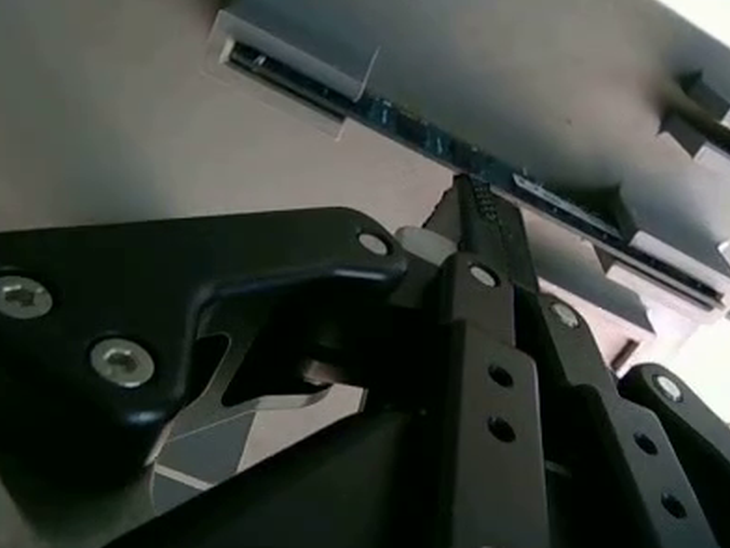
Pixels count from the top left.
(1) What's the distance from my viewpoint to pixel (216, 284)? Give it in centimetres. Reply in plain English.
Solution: The range from the camera to pixel (216, 284) is 9.3 centimetres.
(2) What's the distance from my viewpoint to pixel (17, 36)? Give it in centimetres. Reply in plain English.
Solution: The range from the camera to pixel (17, 36) is 19.2 centimetres.
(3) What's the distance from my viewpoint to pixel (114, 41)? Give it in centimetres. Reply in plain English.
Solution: The range from the camera to pixel (114, 41) is 19.0 centimetres.
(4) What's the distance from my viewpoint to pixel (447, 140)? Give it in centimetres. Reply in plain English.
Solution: The range from the camera to pixel (447, 140) is 18.6 centimetres.
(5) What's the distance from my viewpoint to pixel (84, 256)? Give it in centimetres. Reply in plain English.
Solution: The range from the camera to pixel (84, 256) is 8.8 centimetres.
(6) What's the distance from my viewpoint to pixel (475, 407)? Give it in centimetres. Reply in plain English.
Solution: The range from the camera to pixel (475, 407) is 8.6 centimetres.
